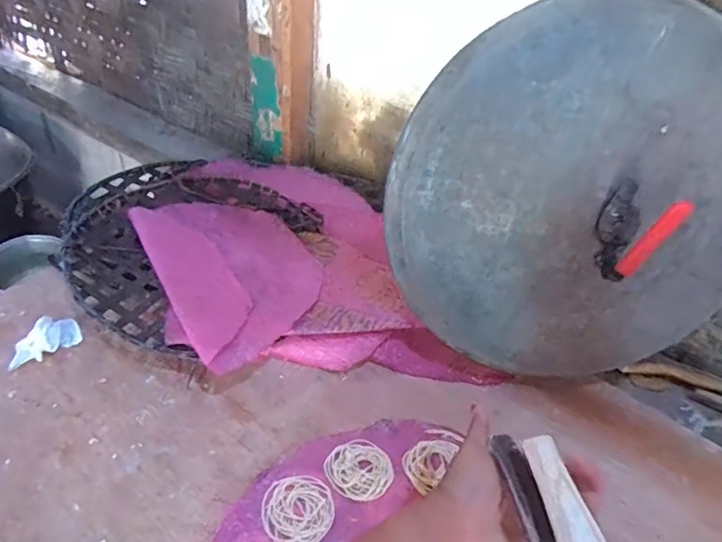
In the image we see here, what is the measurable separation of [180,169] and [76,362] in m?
0.440

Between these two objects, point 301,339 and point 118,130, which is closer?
point 301,339

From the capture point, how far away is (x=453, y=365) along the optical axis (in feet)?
2.314

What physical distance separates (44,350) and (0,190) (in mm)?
846

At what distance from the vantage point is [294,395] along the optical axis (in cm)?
63.7

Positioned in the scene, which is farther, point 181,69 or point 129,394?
point 181,69

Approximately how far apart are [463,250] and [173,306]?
367mm

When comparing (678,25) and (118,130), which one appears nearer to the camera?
(678,25)

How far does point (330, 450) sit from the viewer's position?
1.923 ft

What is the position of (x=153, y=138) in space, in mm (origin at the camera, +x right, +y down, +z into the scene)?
(-552, -353, 1312)

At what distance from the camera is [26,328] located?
0.664 metres

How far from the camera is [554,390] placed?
69.5 cm

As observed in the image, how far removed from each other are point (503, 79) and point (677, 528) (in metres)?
0.505

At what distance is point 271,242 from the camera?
78.1 centimetres

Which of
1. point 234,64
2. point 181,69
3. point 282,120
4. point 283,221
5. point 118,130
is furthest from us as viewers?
point 118,130

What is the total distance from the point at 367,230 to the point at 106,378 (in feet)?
1.514

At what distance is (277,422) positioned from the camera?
23.86 inches

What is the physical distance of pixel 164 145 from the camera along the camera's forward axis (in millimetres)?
1304

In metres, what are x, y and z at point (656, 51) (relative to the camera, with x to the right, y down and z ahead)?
(0.285, -0.213, 0.526)

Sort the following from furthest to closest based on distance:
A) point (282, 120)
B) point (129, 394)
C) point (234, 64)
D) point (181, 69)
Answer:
1. point (181, 69)
2. point (234, 64)
3. point (282, 120)
4. point (129, 394)

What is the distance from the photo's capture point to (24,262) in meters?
1.206

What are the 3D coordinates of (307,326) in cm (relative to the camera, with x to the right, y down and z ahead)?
(-7.0, 7.1, 64.6)

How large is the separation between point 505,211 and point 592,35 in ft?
0.607
